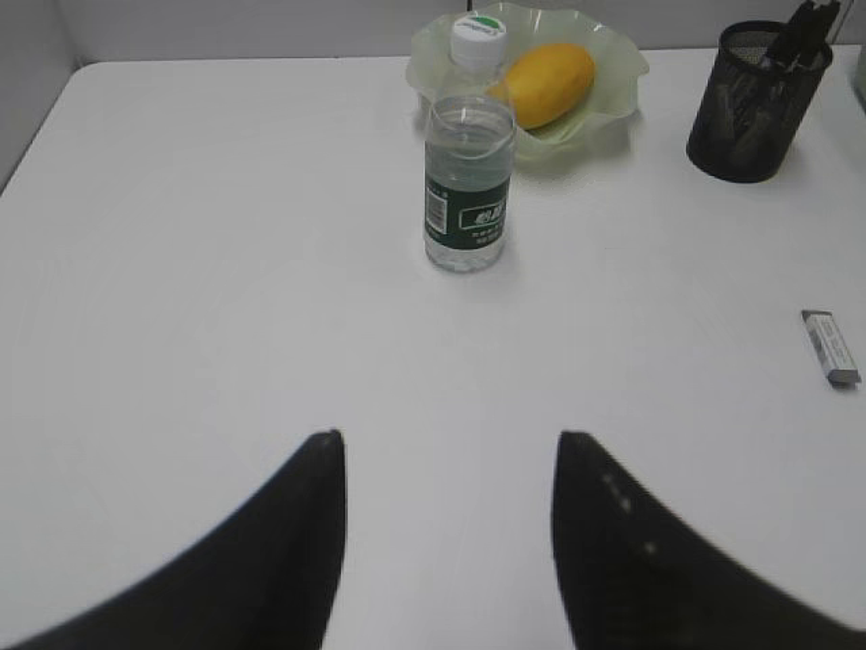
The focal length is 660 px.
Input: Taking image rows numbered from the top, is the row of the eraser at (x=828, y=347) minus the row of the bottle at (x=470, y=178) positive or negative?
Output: Positive.
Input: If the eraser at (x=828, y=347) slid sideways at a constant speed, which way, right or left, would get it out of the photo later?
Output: Left.
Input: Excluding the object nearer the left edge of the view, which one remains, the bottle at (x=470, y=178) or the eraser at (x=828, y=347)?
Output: The eraser.
